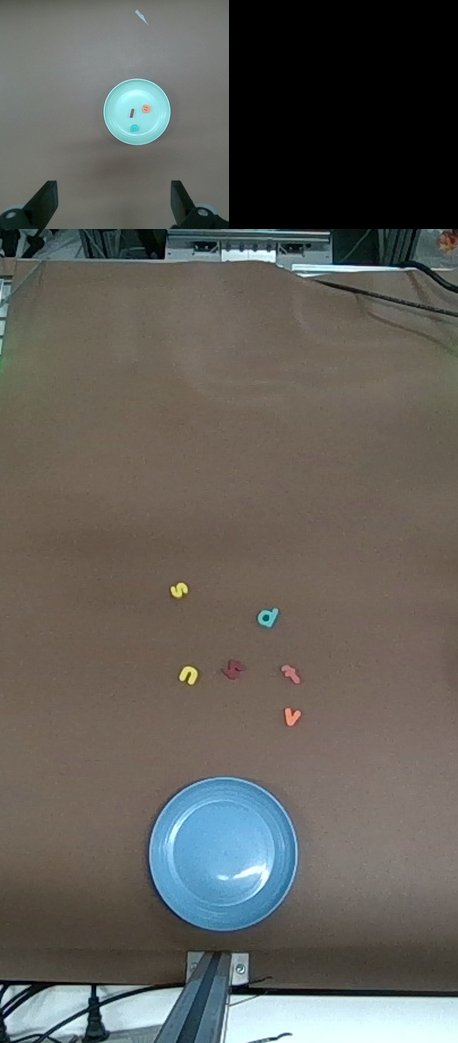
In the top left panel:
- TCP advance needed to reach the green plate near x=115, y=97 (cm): 42.3
